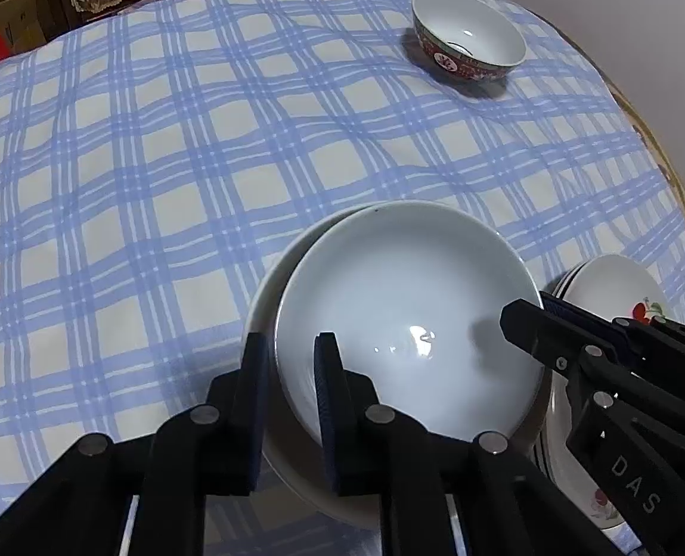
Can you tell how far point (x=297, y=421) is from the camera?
around 116 millimetres

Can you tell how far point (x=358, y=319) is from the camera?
around 149 millimetres

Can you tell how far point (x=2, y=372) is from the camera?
around 138 millimetres

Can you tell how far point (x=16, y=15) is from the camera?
around 466 millimetres

